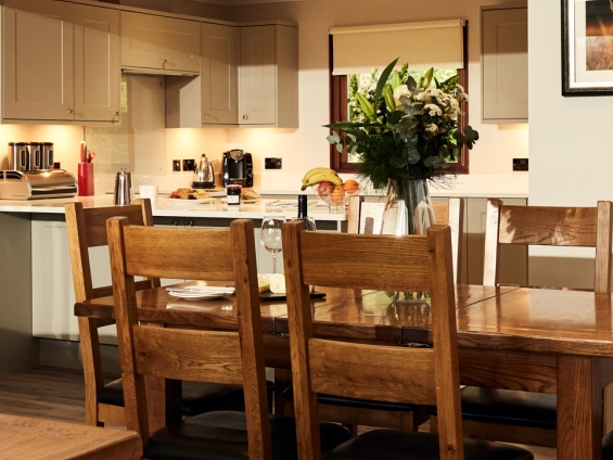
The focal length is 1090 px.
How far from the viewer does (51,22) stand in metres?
6.29

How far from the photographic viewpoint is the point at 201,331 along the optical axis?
2618 mm

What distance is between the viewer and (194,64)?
7732 millimetres

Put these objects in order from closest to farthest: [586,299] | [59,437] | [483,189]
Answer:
[59,437]
[586,299]
[483,189]

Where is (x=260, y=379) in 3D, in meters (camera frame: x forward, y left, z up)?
(2.54, 0.11, -0.34)

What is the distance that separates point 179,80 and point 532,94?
4.08 metres

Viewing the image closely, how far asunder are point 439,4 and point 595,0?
3.75 meters

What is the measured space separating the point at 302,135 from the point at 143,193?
6.15 feet

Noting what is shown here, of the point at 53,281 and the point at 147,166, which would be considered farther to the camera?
the point at 147,166

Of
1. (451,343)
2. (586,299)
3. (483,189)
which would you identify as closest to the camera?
(451,343)

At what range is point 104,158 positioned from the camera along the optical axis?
24.2 feet

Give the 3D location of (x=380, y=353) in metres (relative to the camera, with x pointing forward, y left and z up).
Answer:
(2.37, -0.16, -0.26)

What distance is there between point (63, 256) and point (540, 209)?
10.3ft

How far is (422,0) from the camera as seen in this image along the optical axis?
7.89 meters

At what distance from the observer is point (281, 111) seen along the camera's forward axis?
8147 mm

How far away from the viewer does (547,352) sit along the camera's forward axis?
2.42m

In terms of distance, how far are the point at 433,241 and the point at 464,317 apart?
1.73 feet

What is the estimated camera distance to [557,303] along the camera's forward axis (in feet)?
9.84

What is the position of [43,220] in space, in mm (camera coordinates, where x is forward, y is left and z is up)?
(5930, 1431, 51)

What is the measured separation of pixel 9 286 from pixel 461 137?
3622 mm

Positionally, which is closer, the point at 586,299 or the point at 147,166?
the point at 586,299

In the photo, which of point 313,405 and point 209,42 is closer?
point 313,405

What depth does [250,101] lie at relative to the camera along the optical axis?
8.22 m
